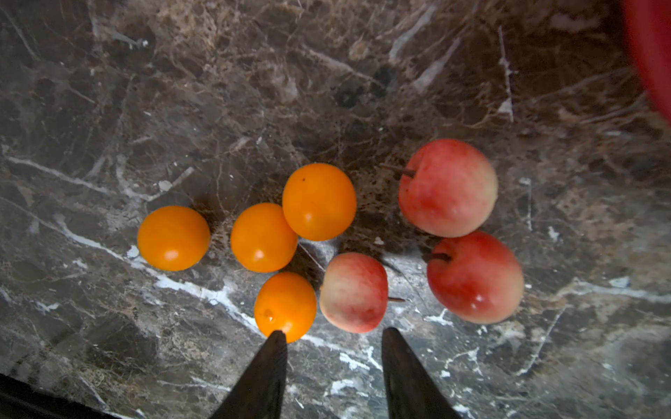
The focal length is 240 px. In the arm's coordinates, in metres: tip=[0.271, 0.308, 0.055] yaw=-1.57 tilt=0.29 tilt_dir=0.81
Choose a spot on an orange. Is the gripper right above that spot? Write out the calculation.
Orange: pixel (285, 307)
Where the gripper would land: (340, 324)
Error right in the picture ≈ -0.029 m
Error up in the picture ≈ 0.000 m
Picture right, in the arm's axes = (cos(yaw), sin(yaw)) = (cos(-1.57), sin(-1.57)) = (0.001, -1.000)
Picture up, in the arm's axes = (-sin(yaw), cos(yaw)) = (1.000, 0.001)
Move = error right · picture right + error up · picture up = -0.029 · (0.001, -1.000) + 0.000 · (1.000, 0.001) = (0.000, 0.029) m
New position = tip + move = (0.271, 0.308) + (0.000, 0.029) = (0.271, 0.337) m
Length of the move = √(0.000² + 0.029²) = 0.029 m
Lined up (within 0.02 m)? 0.029 ≥ 0.02, so no
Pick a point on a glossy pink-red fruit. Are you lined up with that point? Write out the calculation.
Glossy pink-red fruit: pixel (476, 284)
Where the gripper would land: (340, 324)
Error right in the picture ≈ 0.051 m
Error up in the picture ≈ 0.025 m
Picture right, in the arm's axes = (cos(yaw), sin(yaw)) = (cos(-1.57), sin(-1.57)) = (0.001, -1.000)
Picture up, in the arm's axes = (-sin(yaw), cos(yaw)) = (1.000, 0.001)
Move = error right · picture right + error up · picture up = 0.051 · (0.001, -1.000) + 0.025 · (1.000, 0.001) = (0.025, -0.051) m
New position = tip + move = (0.271, 0.308) + (0.025, -0.051) = (0.296, 0.257) m
Length of the move = √(0.025² + (-0.051)²) = 0.057 m
Lined up (within 0.02 m)? 0.057 ≥ 0.02, so no
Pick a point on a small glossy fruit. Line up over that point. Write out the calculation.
Small glossy fruit: pixel (264, 240)
Where the gripper would land: (340, 324)
Error right in the picture ≈ -0.038 m
Error up in the picture ≈ 0.032 m
Picture right, in the arm's axes = (cos(yaw), sin(yaw)) = (cos(-1.57), sin(-1.57)) = (0.001, -1.000)
Picture up, in the arm's axes = (-sin(yaw), cos(yaw)) = (1.000, 0.001)
Move = error right · picture right + error up · picture up = -0.038 · (0.001, -1.000) + 0.032 · (1.000, 0.001) = (0.032, 0.038) m
New position = tip + move = (0.271, 0.308) + (0.032, 0.038) = (0.303, 0.346) m
Length of the move = √(0.032² + 0.038²) = 0.050 m
Already lined up (within 0.02 m)? 0.050 ≥ 0.02, so no
